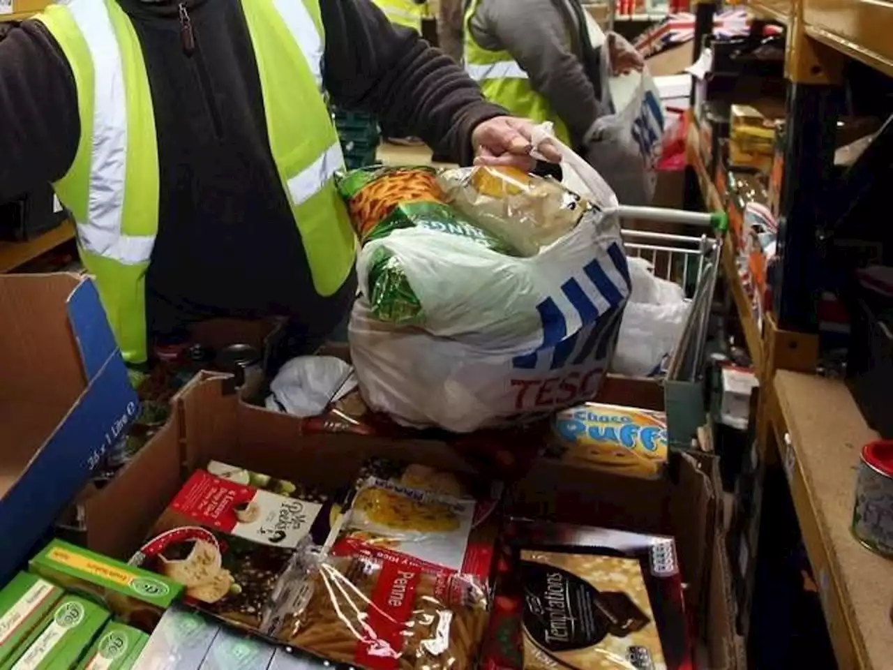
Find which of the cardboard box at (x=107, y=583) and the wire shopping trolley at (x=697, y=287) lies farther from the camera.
the wire shopping trolley
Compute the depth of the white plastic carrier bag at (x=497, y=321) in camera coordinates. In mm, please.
approx. 1910 mm
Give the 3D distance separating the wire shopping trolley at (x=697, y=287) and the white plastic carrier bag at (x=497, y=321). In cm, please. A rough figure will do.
approx. 68 cm
